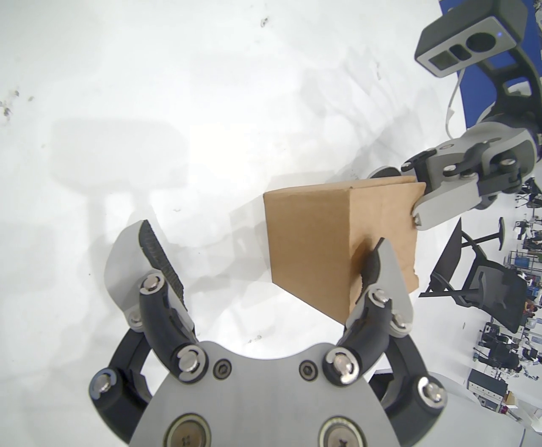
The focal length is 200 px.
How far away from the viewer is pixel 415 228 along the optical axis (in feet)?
0.458

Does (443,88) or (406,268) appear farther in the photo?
(443,88)

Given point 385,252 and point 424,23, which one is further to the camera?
point 424,23

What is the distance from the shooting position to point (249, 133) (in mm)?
155

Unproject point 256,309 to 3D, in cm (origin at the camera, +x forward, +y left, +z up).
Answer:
(17.6, 0.6, -7.0)

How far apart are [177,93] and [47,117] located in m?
0.071

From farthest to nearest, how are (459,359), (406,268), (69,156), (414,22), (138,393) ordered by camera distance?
(459,359) > (414,22) > (406,268) > (69,156) > (138,393)

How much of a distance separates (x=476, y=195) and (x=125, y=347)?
0.217 m

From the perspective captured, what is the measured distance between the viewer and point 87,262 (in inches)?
4.37

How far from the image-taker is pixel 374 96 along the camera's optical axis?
9.15 inches

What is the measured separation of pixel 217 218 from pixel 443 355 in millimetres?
4743

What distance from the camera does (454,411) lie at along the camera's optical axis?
28.4 cm

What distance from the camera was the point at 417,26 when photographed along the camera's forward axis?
0.274 m

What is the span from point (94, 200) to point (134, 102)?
0.062m

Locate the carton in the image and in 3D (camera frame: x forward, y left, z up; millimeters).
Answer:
(313, 254), at (128, -31, -16)

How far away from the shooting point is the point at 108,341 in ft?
0.393

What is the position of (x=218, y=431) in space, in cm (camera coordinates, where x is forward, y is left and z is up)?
(4.6, 1.1, -4.9)

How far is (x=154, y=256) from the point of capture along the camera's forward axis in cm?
8.8
